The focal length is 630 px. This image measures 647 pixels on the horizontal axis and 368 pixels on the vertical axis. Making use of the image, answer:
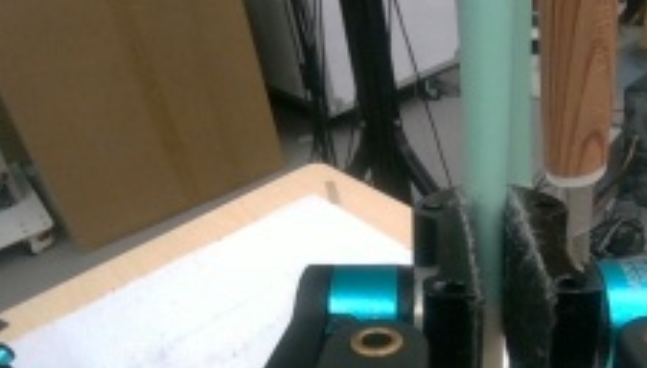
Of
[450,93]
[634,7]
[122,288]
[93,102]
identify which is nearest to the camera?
[122,288]

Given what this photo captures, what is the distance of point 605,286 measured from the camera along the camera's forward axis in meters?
0.077

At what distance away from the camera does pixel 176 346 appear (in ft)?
2.014

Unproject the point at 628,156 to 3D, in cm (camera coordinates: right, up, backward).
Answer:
(86.0, 8.0, -166.4)

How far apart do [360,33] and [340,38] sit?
66.2cm

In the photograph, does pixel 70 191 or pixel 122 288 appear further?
pixel 70 191

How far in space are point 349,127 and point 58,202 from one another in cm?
102.4

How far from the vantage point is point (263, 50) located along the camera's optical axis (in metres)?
2.617

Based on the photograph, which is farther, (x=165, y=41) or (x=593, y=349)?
(x=165, y=41)

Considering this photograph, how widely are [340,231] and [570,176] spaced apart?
0.560 m

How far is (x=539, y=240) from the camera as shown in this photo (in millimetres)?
84

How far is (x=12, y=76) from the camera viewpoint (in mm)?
1850

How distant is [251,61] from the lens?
217.3 centimetres

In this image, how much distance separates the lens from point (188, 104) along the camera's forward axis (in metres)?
2.114

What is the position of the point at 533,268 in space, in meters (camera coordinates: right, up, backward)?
(0.028, -0.011, -0.080)

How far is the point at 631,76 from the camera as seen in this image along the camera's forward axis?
243.4 cm

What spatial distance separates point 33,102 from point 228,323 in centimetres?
149.5

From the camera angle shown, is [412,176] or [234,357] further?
[412,176]

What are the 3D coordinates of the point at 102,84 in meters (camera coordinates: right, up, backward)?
(-0.635, 0.287, -1.966)

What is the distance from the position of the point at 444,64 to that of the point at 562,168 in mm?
2638

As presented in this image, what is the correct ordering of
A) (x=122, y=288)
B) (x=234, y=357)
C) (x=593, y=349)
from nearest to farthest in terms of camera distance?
(x=593, y=349) → (x=234, y=357) → (x=122, y=288)

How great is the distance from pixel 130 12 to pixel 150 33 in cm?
7.9

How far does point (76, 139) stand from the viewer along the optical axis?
198.4 cm
